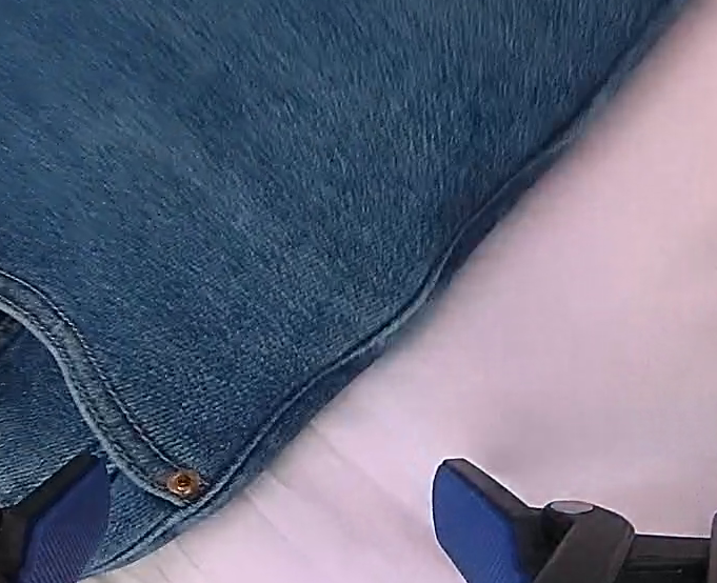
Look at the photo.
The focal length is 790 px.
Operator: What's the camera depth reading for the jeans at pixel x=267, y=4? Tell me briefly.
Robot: The jeans at pixel x=267, y=4 has a depth from the camera of 17.1 centimetres.
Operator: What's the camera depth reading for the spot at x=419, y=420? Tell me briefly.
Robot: The spot at x=419, y=420 has a depth from the camera of 17.9 centimetres.
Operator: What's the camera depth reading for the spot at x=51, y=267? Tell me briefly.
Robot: The spot at x=51, y=267 has a depth from the camera of 18.6 centimetres.
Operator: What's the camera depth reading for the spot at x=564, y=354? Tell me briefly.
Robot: The spot at x=564, y=354 has a depth from the camera of 16.7 centimetres.
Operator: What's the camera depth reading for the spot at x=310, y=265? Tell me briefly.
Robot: The spot at x=310, y=265 has a depth from the camera of 17.3 centimetres.
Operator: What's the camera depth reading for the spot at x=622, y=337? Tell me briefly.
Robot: The spot at x=622, y=337 has a depth from the camera of 16.2 centimetres.
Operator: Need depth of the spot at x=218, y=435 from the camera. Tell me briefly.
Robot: The range from the camera to the spot at x=218, y=435 is 18.4 centimetres.
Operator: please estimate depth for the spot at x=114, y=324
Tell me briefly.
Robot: The distance between the lens and the spot at x=114, y=324 is 18.4 centimetres.
